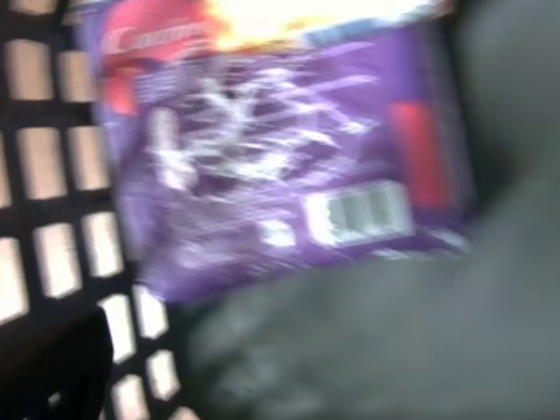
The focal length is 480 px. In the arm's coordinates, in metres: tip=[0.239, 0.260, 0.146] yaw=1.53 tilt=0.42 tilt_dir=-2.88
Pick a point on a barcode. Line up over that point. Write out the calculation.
Barcode: pixel (359, 215)
Where the gripper would land: (362, 246)
Offset right in the picture ≈ -0.001 m
Offset up in the picture ≈ 0.012 m
Picture right, in the arm's axes = (cos(yaw), sin(yaw)) = (cos(1.53), sin(1.53)) = (0.041, 0.999)
Picture up, in the arm's axes = (-sin(yaw), cos(yaw)) = (-0.999, 0.041)
Move = offset right * picture right + offset up * picture up = -0.001 * (0.041, 0.999) + 0.012 * (-0.999, 0.041) = (-0.012, -0.001) m
Target = tip + move = (0.239, 0.260) + (-0.012, -0.001) = (0.227, 0.259) m
Distance to move = sqrt((-0.012)^2 + (-0.001)^2) = 0.012 m
Lined up to begin with (within 0.02 m)? 0.012 < 0.02, so yes
